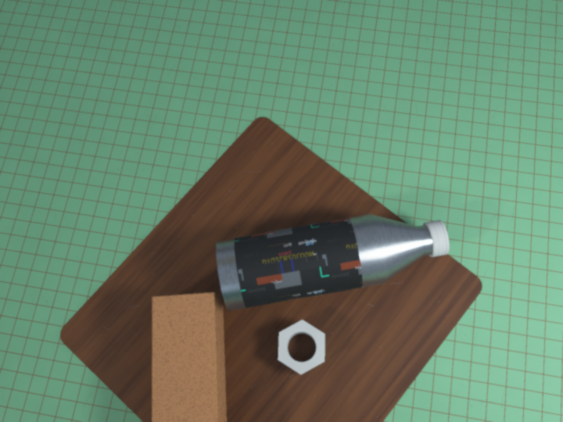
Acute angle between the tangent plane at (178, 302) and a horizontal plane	0 degrees
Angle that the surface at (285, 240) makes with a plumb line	59 degrees
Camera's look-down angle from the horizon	73 degrees
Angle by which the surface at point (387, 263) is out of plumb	46 degrees
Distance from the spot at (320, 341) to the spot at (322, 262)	7.1 cm
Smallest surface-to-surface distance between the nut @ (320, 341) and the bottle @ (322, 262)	1.8 cm
